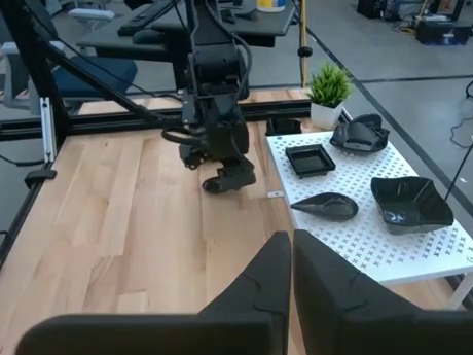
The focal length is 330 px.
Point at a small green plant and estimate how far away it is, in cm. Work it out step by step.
Location: (330, 81)
Edge pixels: (313, 102), (343, 72)
Size in pixels = sqrt((343 - 313)**2 + (102 - 72)**2) = 42 px
True size ~ 10.3 cm
Distance = focal length * true size / size in pixels = 330 * 10.3 / 42 = 80.9 cm
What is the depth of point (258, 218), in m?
0.64
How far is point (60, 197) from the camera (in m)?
0.67
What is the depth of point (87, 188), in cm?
69.4
